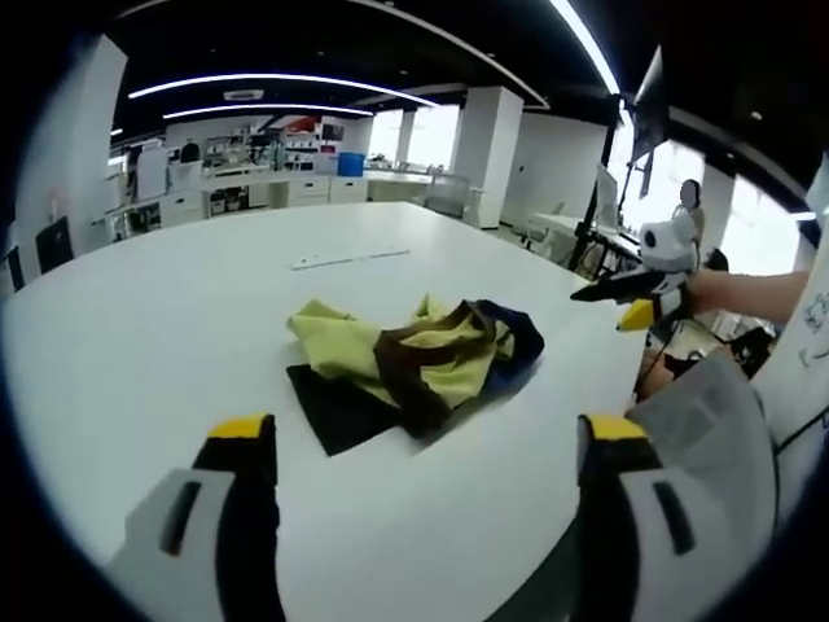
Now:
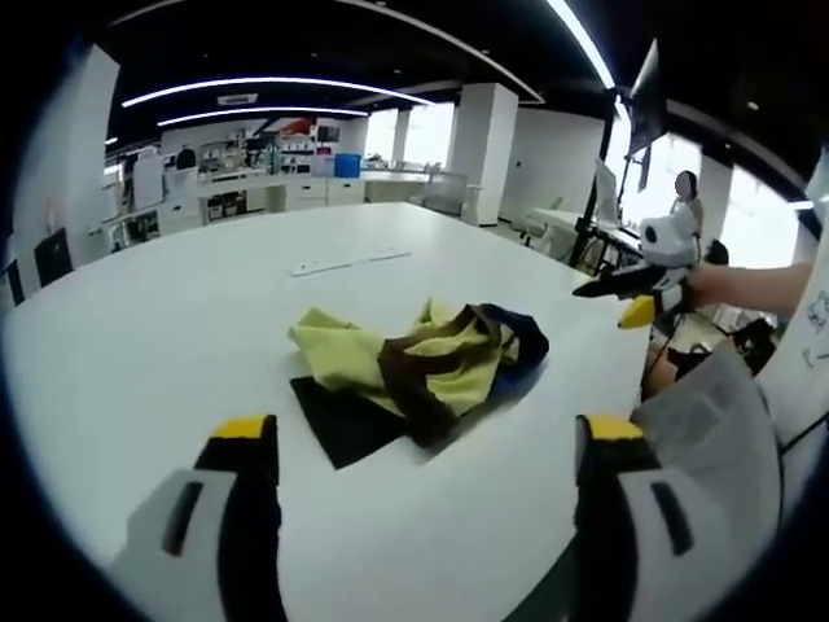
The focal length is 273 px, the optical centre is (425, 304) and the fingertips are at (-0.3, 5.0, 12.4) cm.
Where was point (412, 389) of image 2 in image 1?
[407, 380]
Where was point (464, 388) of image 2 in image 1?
[458, 380]
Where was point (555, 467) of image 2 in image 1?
[552, 464]
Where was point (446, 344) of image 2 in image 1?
[442, 336]
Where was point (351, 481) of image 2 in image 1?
[346, 470]
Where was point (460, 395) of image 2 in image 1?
[454, 388]
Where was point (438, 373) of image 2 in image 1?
[432, 365]
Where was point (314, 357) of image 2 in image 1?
[311, 346]
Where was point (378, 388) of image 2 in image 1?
[374, 378]
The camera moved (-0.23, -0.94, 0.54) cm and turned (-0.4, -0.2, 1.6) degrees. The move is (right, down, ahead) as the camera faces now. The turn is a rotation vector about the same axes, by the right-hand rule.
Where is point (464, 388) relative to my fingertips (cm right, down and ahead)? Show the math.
Same point in image 1: (458, 380)
Lens distortion: small
Corrected for the turn = (458, 380) rotated by (0.4, 0.2, -1.6) degrees = (461, 377)
Shift in y = 377 - 388 = -11 px
Pixels from centre = 377 - 304 = 73 px
Depth = (focal length * move down - pixels from centre * move ahead) / shift = (273 * (-0.94) - 73 * 0.54) / (-11) = (-256.62 - 39.42) / (-11) = -296.04 / (-11) = 26.9 cm
Right of the camera: about 4.0 cm
Down from the camera: about 8.6 cm
Offset = (right, down, depth) - fingertips = (4.0, 8.6, 26.9) - (-0.3, 5.0, 12.4) = (4.3, 3.6, 14.5) cm
Between the fingers? no
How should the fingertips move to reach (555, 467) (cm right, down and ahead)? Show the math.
Same point in image 1: (552, 464)
Lens distortion: too large to triangulate
Depth: about 21.5 cm
Right of the camera: about 13.1 cm
Down from the camera: about 16.4 cm
Offset = (right, down, depth) - fingertips = (13.1, 16.4, 21.5) - (-0.3, 5.0, 12.4) = (13.4, 11.4, 9.1) cm
Between the fingers? no
